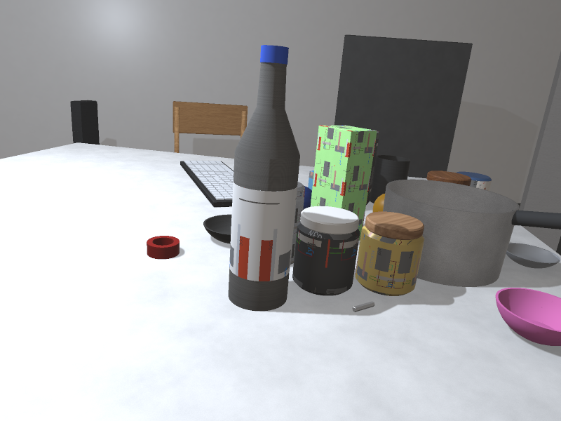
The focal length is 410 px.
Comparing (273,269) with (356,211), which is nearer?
(273,269)

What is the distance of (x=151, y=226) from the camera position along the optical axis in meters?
0.74

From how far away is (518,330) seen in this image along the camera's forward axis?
0.47 m

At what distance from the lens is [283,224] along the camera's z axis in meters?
0.47

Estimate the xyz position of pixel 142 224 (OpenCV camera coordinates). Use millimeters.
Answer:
(-252, 25, 746)

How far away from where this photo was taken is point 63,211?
777 millimetres

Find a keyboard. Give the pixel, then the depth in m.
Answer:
(212, 180), 1.030 m

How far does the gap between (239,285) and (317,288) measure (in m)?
0.11

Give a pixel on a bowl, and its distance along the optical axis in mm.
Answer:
(532,255), 731 mm

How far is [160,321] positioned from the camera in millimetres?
458

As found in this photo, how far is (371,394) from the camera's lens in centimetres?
37.5

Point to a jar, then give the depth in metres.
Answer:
(390, 253), 0.535 metres

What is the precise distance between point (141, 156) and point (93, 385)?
107.9 cm

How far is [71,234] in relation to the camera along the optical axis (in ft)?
2.21

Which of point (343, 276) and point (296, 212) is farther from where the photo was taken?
point (296, 212)

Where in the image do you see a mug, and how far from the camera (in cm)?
(388, 173), 96.9 cm

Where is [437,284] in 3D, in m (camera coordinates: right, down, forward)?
(0.232, 0.109, 0.604)

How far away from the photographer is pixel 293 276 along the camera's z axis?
1.862ft

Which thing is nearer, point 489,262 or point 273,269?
point 273,269

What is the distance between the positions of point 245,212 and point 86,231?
0.37 meters

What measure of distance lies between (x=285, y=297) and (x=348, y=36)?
5.847 feet
